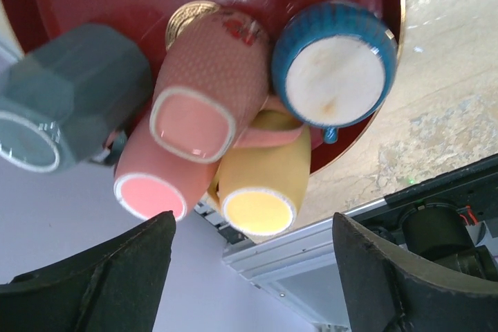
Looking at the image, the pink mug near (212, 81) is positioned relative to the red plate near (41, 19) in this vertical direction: down.
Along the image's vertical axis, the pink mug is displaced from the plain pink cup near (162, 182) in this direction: up.
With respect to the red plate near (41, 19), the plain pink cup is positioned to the right in the frame.
